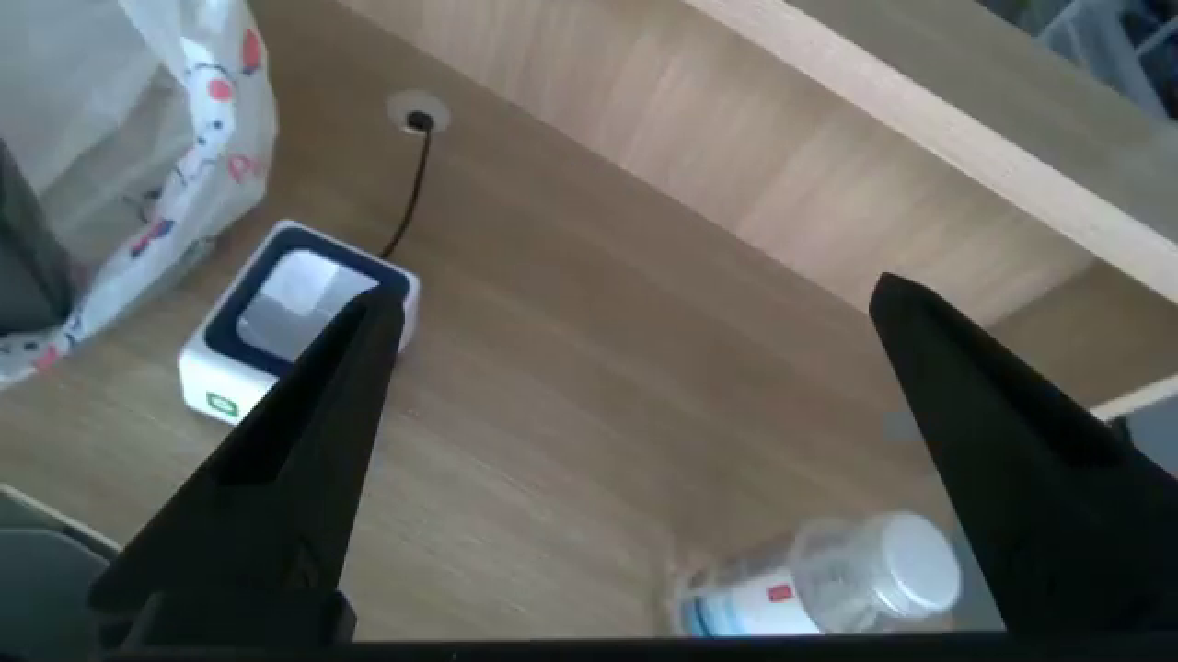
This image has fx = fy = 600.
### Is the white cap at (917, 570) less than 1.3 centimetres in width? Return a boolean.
false

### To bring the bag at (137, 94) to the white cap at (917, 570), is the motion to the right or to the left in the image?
right

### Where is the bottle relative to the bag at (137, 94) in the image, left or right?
right

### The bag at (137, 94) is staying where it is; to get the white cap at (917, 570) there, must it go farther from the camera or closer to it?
farther

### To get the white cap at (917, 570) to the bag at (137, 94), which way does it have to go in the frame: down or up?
up

